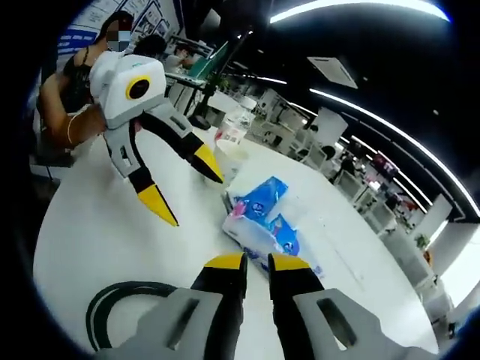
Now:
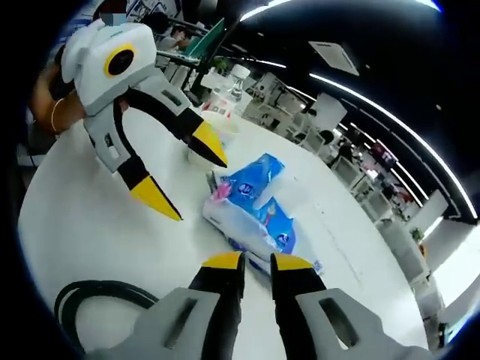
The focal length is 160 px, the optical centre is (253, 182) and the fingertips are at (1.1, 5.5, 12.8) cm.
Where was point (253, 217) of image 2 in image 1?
[265, 228]
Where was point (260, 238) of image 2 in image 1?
[270, 246]
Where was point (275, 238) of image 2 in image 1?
[282, 245]
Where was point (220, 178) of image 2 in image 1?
[233, 198]
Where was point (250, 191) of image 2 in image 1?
[261, 209]
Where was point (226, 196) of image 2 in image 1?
[242, 214]
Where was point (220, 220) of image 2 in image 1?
[237, 233]
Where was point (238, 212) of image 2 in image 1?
[252, 226]
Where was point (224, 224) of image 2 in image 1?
[240, 236]
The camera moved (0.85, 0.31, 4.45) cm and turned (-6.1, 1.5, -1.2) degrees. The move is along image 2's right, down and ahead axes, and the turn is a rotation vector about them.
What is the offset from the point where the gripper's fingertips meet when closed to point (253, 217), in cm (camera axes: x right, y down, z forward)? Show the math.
Match in image 1: (265, 228)
Lens distortion: small
Without the rotation = (265, 228) rotated by (6.1, -1.5, 1.2) degrees = (260, 210)
Disparity in x = 260 - 253 = 7 px, too small to triangulate
Depth ~ 16.0 cm
Right of the camera = (x - centre x) * depth / focal length = (253 - 253) * 16.0 / 160 = 0.0 cm
Down from the camera = (y - centre y) * depth / focal length = (217 - 182) * 16.0 / 160 = 3.5 cm
Offset = (right, down, depth) - fingertips = (0.0, 3.5, 16.0) - (1.1, 5.5, 12.8) = (-1.1, -2.0, 3.2) cm
Would the fingertips close on that exact spot? no
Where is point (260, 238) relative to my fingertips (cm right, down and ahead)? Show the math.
Match in image 1: (270, 246)
Lens distortion: too large to triangulate
Depth ~ 16.3 cm
Right of the camera ~ 0.7 cm
Down from the camera ~ 5.9 cm
Offset = (right, down, depth) - fingertips = (0.7, 5.9, 16.3) - (1.1, 5.5, 12.8) = (-0.4, 0.4, 3.5) cm
Would the fingertips close on that exact spot? no
